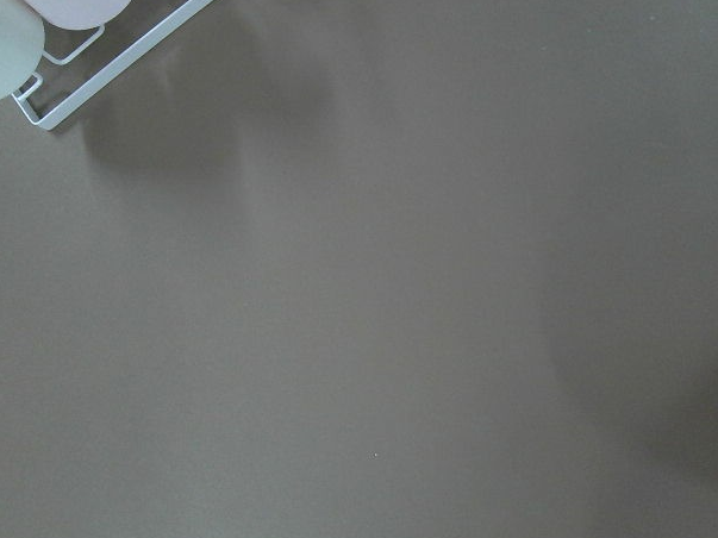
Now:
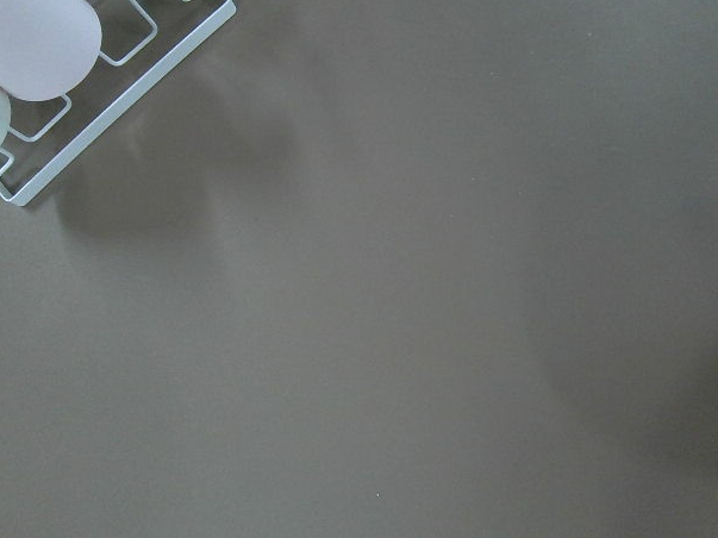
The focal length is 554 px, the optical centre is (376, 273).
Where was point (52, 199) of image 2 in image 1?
[79, 126]
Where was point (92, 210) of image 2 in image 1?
[119, 142]
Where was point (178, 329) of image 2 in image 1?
[196, 273]
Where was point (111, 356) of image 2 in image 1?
[129, 292]
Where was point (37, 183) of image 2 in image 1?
[65, 109]
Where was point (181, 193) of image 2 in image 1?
[210, 136]
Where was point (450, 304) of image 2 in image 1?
[468, 282]
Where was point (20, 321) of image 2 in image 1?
[42, 247]
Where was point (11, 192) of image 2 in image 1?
[38, 115]
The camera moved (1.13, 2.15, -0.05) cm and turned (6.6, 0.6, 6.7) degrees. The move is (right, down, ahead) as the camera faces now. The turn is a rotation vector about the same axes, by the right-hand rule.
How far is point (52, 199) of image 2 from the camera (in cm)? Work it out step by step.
Match in image 1: (79, 126)
Lens distortion: small
With the camera's turn undone = (79, 126) rotated by (-6.6, -0.6, -6.7) degrees = (66, 227)
Disparity in y = 227 - 199 = 28 px
Pixels from centre = 227 - 273 = -46 px
Depth = (focal length * move down - pixels from centre * move ahead) / disparity = (554 * 2.15 - (-46) * (-0.05)) / 28 = (1191.1 - 2.3) / 28 = 1188.8 / 28 = 42.5 cm
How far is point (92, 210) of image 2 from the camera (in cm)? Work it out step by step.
Match in image 1: (119, 142)
Lens distortion: small
With the camera's turn undone = (119, 142) rotated by (-6.6, -0.6, -6.7) degrees = (107, 238)
Disparity in y = 238 - 210 = 28 px
Pixels from centre = 238 - 273 = -35 px
Depth = (focal length * move down - pixels from centre * move ahead) / disparity = (554 * 2.15 - (-35) * (-0.05)) / 28 = (1191.1 - 1.75) / 28 = 1189.35 / 28 = 42.5 cm
